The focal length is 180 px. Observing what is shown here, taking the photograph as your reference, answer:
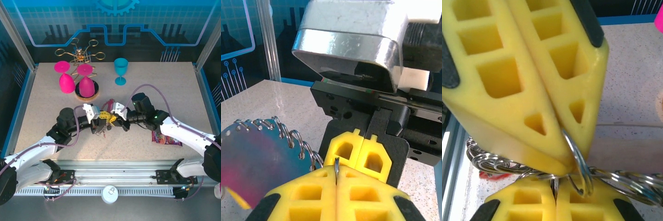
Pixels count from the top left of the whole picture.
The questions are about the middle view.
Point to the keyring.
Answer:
(256, 156)

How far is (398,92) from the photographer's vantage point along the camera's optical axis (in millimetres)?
120

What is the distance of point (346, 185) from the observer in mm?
71

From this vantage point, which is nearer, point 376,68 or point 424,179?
point 376,68

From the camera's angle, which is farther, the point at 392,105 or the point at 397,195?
the point at 392,105

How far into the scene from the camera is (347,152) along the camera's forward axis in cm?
11.5

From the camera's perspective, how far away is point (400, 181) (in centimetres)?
36.4

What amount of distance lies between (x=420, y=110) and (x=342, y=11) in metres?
0.079

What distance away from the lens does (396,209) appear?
5.7cm

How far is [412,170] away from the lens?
0.387 metres

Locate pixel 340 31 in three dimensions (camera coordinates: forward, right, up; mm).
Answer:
(66, 3, 29)

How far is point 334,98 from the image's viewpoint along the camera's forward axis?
0.417ft

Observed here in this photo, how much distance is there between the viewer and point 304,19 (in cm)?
7.4

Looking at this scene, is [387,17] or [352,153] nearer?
[387,17]

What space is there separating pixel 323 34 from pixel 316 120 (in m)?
0.490

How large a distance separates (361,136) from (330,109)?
0.041 metres

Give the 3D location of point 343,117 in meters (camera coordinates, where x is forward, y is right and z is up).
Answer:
(0.122, 0.008, -0.005)
